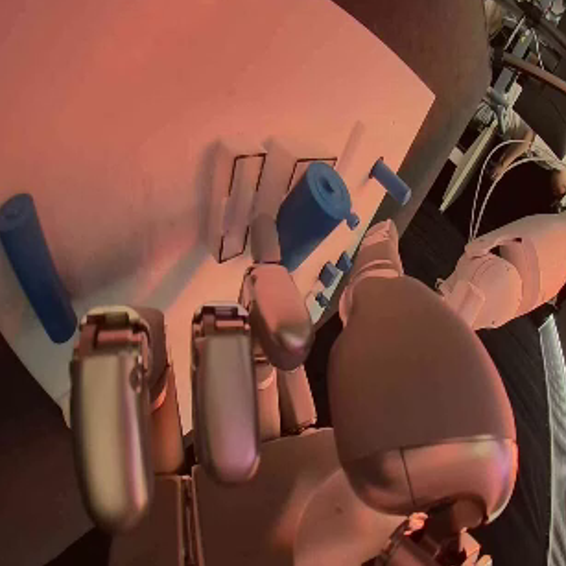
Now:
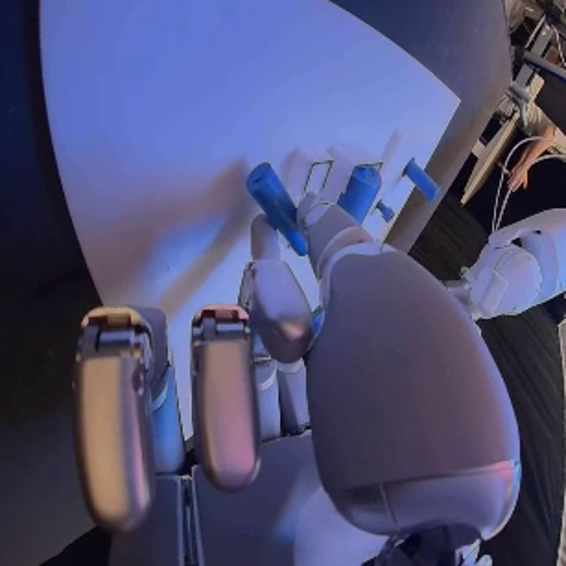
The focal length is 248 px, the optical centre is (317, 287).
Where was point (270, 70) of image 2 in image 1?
[169, 40]
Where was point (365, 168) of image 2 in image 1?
[314, 164]
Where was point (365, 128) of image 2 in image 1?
[316, 117]
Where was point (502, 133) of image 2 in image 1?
[480, 141]
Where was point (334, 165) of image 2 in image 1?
[269, 158]
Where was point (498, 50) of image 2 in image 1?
[476, 47]
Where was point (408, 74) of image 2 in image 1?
[369, 55]
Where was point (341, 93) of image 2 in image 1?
[277, 69]
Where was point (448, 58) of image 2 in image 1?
[420, 44]
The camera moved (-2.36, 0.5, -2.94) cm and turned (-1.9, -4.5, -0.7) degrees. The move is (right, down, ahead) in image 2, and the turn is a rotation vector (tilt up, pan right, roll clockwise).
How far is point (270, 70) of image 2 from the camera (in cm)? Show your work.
Same point in image 1: (169, 40)
Lens distortion: too large to triangulate
Estimated depth ≈ 8.9 cm
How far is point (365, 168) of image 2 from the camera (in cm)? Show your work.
Same point in image 1: (314, 164)
Lens distortion: too large to triangulate
Estimated depth ≈ 16.0 cm
